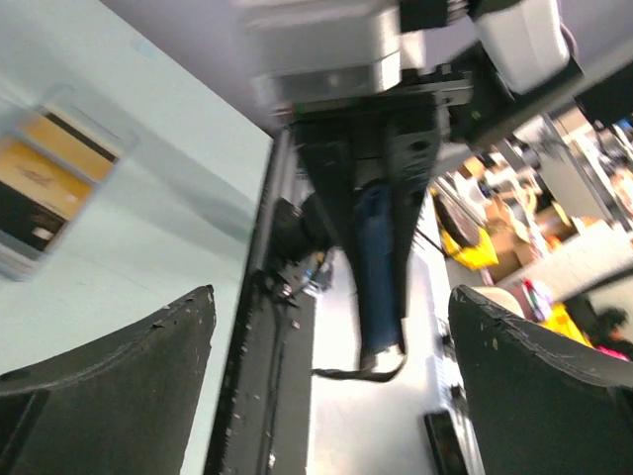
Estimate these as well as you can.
**Which is at less depth: the spot at pixel (170,301) or the spot at pixel (305,291)?**
the spot at pixel (170,301)

**What depth would a depth sensor at the camera report for the spot at pixel (145,455), in centimeters?**
9.5 centimetres

**Relative to the spot at pixel (67,164), how far back does the spot at pixel (566,221) sit, in centimeters?**
349.6 centimetres

**Depth estimate for the spot at pixel (84,31), please. In centimeters, please.**
62.0 centimetres

